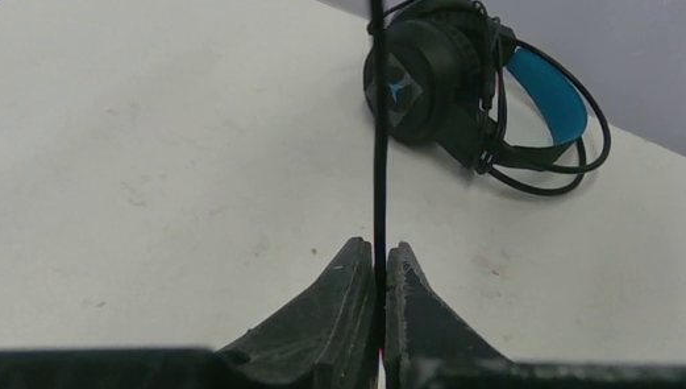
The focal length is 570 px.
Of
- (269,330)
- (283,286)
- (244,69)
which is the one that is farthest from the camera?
(244,69)

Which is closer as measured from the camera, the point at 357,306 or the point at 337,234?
the point at 357,306

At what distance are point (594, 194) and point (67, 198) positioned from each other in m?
0.414

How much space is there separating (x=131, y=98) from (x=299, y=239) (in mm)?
188

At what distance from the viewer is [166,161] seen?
428 mm

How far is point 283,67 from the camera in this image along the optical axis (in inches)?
21.02

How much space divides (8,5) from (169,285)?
0.329 meters

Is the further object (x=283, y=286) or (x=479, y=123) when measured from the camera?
(x=479, y=123)

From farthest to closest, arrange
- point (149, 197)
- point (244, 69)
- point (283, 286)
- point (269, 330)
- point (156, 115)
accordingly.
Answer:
point (244, 69), point (156, 115), point (149, 197), point (283, 286), point (269, 330)

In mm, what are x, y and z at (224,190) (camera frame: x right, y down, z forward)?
(-83, -3, 418)

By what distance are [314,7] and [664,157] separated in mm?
400

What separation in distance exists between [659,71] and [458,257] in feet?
1.152

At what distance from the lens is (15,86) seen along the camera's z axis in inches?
17.86

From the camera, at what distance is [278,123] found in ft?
1.571

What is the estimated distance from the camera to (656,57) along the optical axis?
568 millimetres

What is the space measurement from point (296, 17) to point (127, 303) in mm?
364

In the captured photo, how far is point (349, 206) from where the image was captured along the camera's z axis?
0.428 m

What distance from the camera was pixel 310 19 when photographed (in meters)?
0.602

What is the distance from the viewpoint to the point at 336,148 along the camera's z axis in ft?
1.539

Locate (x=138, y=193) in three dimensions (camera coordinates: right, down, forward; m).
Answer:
(-0.138, -0.001, 0.403)

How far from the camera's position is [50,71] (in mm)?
472

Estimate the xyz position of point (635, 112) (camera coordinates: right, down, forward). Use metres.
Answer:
(0.330, -0.092, 0.612)

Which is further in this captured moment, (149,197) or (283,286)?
(149,197)
